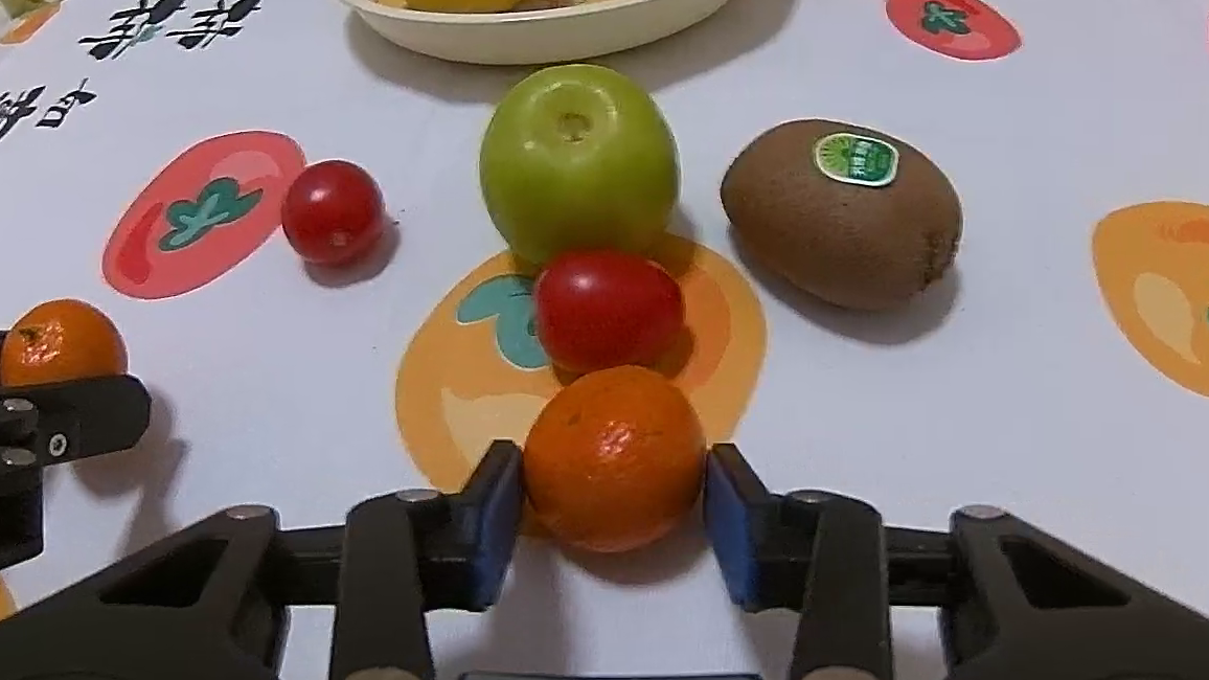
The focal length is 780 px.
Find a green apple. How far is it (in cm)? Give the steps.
Position in the image: (575, 151)
Edges: (480, 175), (675, 148)
Span in the image = √((675 - 480)² + (175 - 148)²) = 197 px
Physical span ≈ 4.9 cm
Distance from the camera = focal length × physical span / span in the image = 780 × 4.9 / 197 = 19.4 cm
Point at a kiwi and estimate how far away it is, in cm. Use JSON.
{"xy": [848, 211], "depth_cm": 17.7}
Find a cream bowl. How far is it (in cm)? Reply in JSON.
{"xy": [622, 23], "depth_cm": 25.5}
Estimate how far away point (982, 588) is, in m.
0.07
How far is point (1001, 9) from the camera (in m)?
0.30
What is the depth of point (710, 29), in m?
0.29
